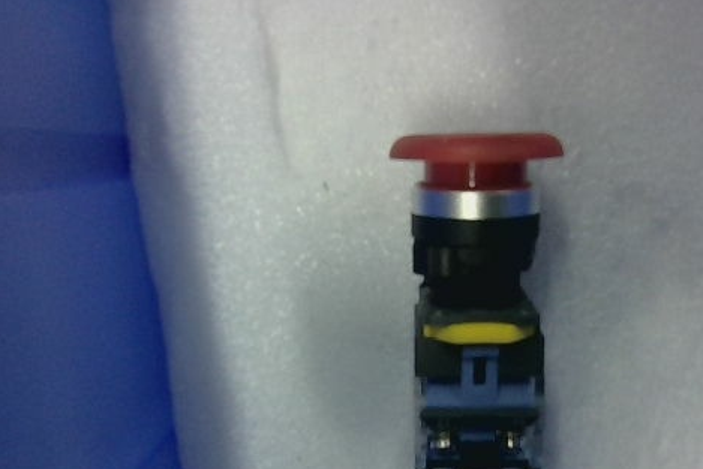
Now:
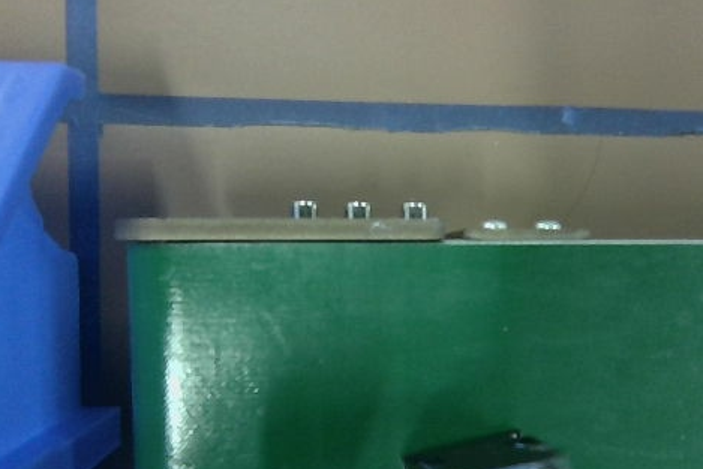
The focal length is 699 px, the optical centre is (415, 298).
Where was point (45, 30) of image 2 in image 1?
out of view
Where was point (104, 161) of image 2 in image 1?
out of view
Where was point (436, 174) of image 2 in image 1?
out of view
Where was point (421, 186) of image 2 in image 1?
out of view
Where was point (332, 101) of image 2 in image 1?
out of view
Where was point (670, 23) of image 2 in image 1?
out of view
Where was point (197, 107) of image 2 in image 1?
out of view
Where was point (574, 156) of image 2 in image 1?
out of view
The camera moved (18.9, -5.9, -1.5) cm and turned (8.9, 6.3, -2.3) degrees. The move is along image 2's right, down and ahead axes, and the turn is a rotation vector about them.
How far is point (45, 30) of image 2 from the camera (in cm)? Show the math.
Same point in image 1: out of view, so can't triangulate
Depth by eye ≈ 23.5 cm
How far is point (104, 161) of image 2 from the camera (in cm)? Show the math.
Same point in image 1: out of view, so can't triangulate
Depth by eye ≈ 24.1 cm
